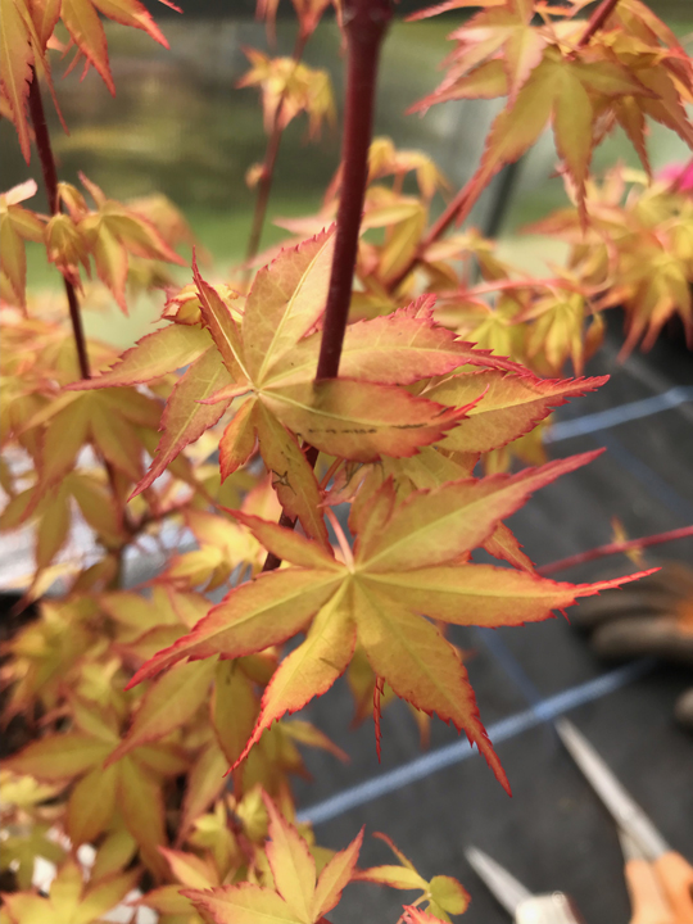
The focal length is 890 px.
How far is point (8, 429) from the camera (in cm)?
20.4
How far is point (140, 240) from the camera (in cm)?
18.9
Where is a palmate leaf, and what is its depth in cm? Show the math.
Position in the image: (385, 599)
Endpoints: (131, 684), (597, 453)
Size in the image = sqrt((597 - 131)**2 + (684 - 453)**2) = 520 px
Physical size ~ 7.8 cm
Depth = focal length * physical size / size in the image = 890 * 7.8 / 520 = 13.3 cm
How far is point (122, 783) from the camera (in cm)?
20.1
